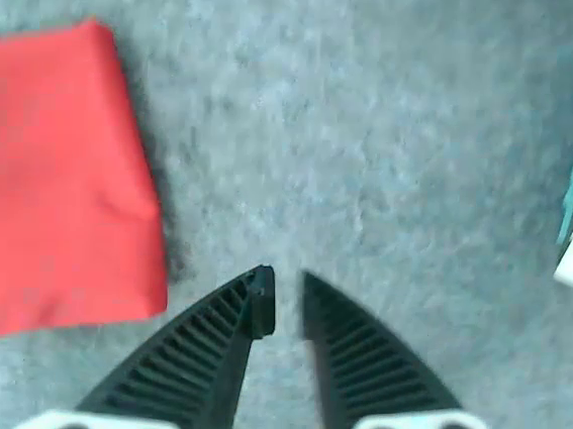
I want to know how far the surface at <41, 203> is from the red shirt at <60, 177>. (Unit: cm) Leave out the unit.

1.7

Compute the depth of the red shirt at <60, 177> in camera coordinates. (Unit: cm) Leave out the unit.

23.5

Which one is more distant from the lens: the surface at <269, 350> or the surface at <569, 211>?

surface at <269, 350>

